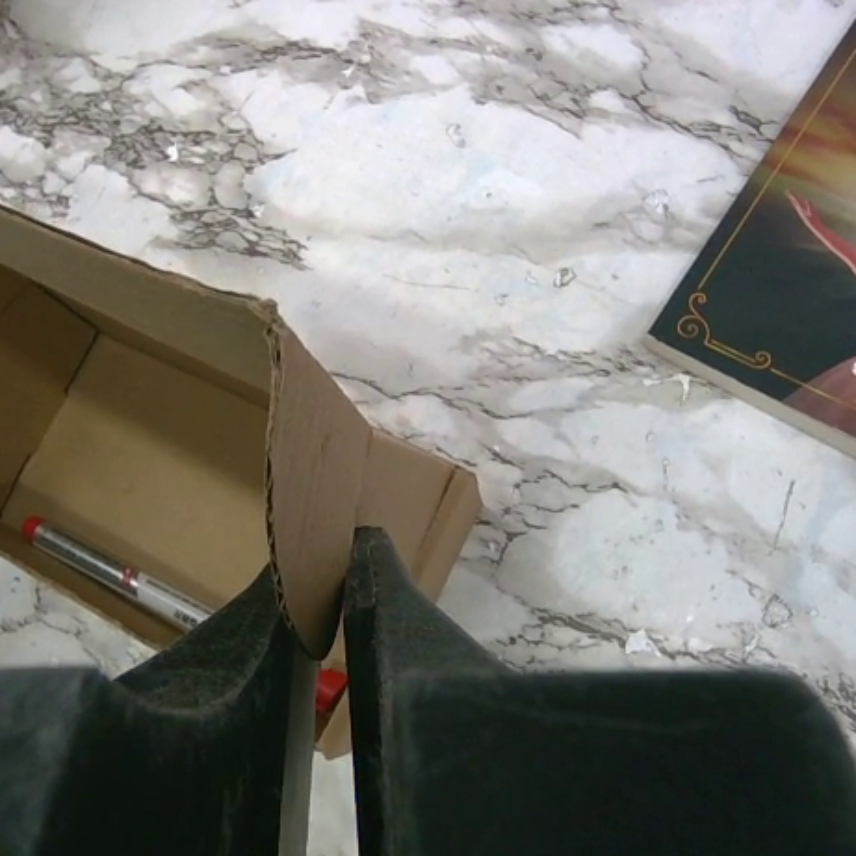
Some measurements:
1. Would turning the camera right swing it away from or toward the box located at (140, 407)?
away from
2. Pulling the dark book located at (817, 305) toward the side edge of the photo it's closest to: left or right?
right
